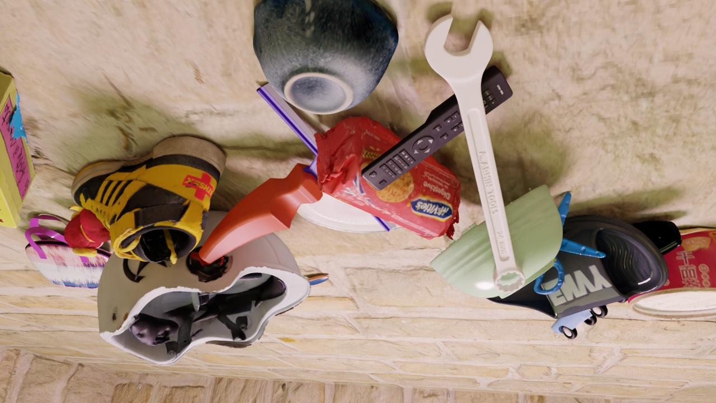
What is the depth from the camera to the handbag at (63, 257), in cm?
83.2
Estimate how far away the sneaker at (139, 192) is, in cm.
57.7
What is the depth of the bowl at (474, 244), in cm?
55.3
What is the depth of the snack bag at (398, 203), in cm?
50.4
